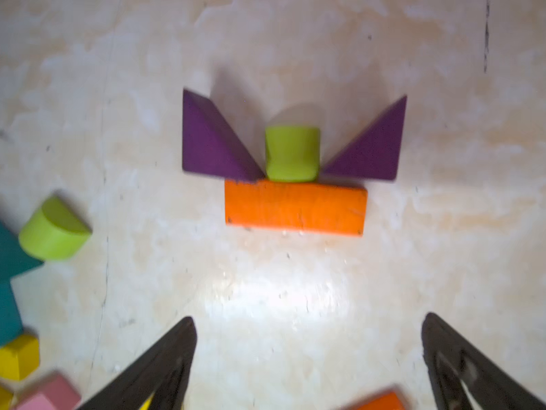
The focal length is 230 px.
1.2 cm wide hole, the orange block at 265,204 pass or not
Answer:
no
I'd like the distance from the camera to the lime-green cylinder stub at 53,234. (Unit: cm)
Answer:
Roughly 15.6 cm from the viewpoint.
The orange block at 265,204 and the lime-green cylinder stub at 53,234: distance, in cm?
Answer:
Around 14.8 cm.
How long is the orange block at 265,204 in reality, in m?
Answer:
I'd say 0.088 m.
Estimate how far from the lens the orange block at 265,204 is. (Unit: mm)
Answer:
Its depth is about 145 mm.
